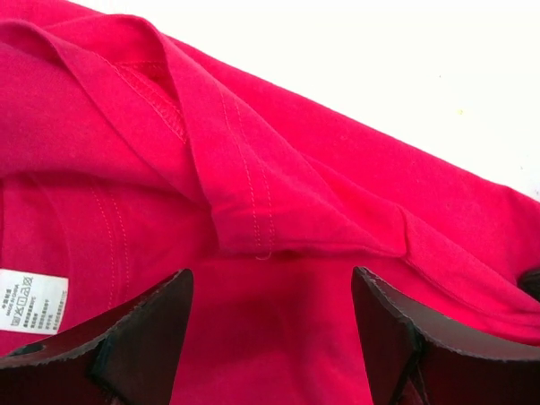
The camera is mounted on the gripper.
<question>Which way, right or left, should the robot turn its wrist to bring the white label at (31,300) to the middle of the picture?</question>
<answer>left</answer>
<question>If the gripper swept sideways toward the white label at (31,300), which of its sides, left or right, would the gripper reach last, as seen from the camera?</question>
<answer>left</answer>
